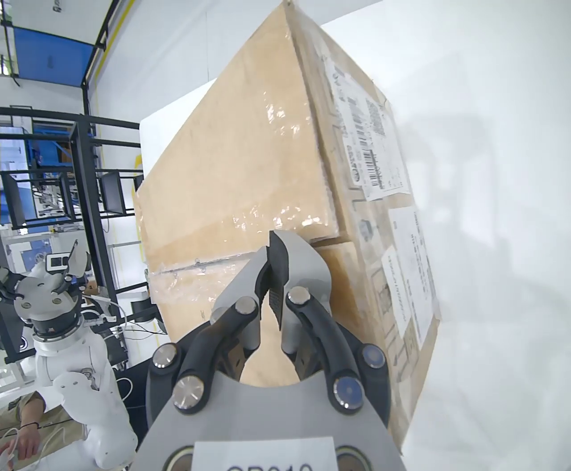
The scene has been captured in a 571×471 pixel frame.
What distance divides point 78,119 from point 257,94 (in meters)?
0.882

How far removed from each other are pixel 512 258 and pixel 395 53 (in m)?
0.215

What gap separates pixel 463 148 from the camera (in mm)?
176

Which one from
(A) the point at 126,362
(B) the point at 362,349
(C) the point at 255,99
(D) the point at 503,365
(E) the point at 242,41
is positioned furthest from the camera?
(A) the point at 126,362

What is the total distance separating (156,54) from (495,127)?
2.128m

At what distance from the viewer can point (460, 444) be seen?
212 mm

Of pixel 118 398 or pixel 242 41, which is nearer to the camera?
pixel 118 398

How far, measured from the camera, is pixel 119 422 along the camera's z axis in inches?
17.06

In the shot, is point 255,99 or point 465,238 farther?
point 465,238

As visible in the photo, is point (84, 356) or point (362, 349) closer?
point (362, 349)

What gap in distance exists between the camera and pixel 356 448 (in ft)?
0.167

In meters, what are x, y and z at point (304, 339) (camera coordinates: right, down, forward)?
(0.009, 0.037, 0.077)

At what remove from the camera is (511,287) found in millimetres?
169

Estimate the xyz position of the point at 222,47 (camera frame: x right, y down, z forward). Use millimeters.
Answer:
(-295, -979, 1063)

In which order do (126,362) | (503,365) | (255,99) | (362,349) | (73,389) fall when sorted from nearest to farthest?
(362,349)
(255,99)
(503,365)
(73,389)
(126,362)

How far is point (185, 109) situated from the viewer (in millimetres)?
467

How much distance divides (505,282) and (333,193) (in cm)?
18.3

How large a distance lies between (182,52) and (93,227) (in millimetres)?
1261

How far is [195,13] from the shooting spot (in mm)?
1153

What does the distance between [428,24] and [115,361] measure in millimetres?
4206

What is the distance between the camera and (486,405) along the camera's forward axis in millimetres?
192

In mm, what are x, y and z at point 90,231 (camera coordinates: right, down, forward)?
(-854, -20, 948)

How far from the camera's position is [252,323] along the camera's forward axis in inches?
3.00
